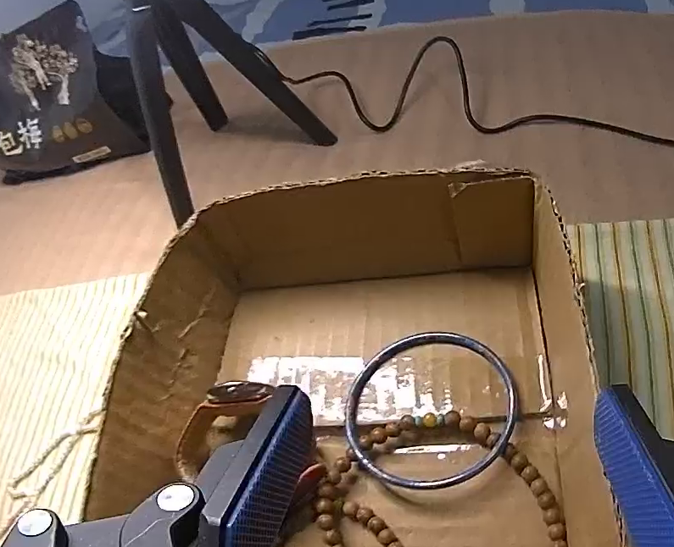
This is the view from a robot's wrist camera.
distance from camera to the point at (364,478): 20.2cm
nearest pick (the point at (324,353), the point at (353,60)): the point at (324,353)
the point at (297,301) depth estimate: 26.8cm
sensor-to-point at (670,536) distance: 6.0cm
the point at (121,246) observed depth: 35.7cm
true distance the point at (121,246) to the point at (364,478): 24.9cm
